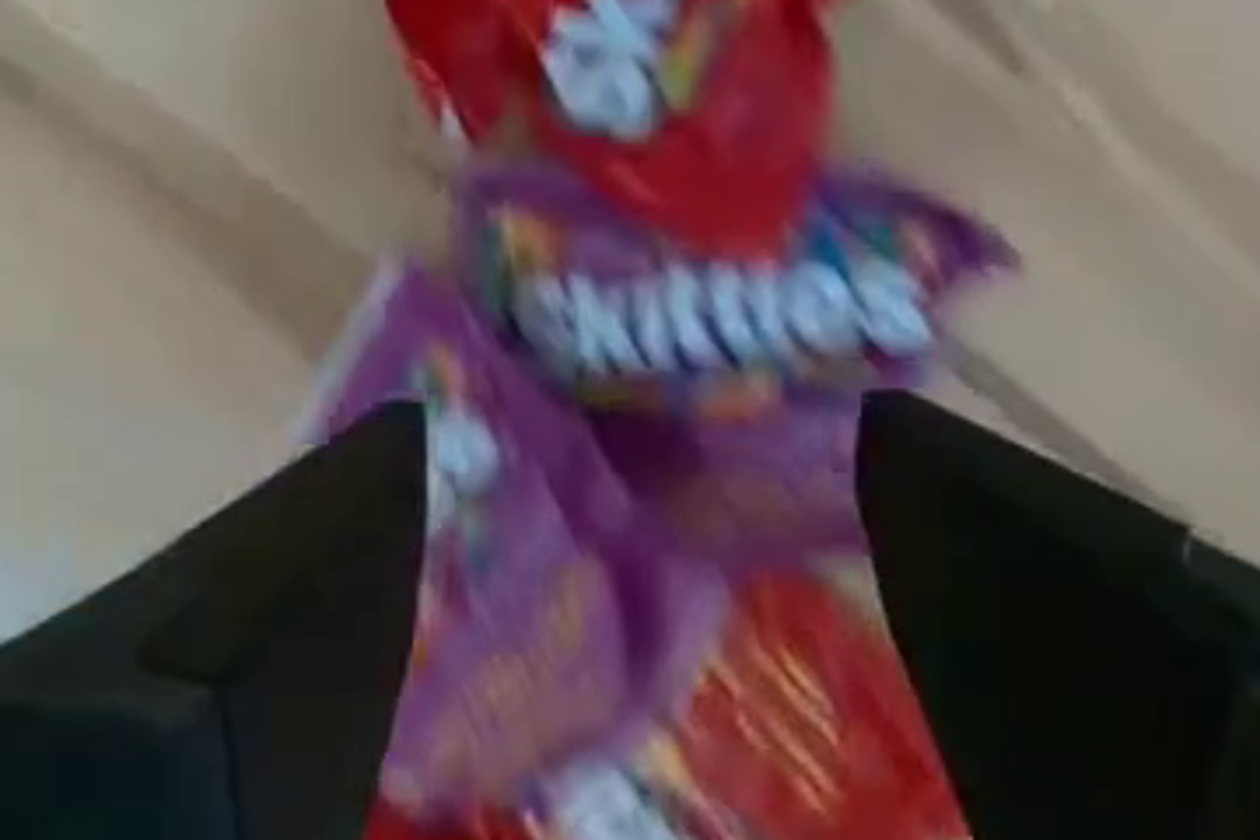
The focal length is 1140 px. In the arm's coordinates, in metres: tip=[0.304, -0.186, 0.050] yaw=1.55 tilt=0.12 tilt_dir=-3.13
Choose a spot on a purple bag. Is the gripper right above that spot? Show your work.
Purple bag: pixel (712, 316)
Going straight down, the gripper lands at: (631, 335)
Offset right in the picture ≈ 0.011 m
Offset up in the picture ≈ 0.003 m
Picture right, in the arm's axes = (cos(yaw), sin(yaw)) = (cos(1.55), sin(1.55)) = (0.021, 1.000)
Picture up, in the arm's axes = (-sin(yaw), cos(yaw)) = (-1.000, 0.021)
Move = offset right * picture right + offset up * picture up = 0.011 * (0.021, 1.000) + 0.003 * (-1.000, 0.021) = (-0.003, 0.011) m
Goal = tip + move = (0.304, -0.186) + (-0.003, 0.011) = (0.301, -0.175) m
Length of the move = sqrt((-0.003)^2 + 0.011^2) = 0.011 m
Lined up (within 0.02 m)? 0.011 < 0.02, so yes
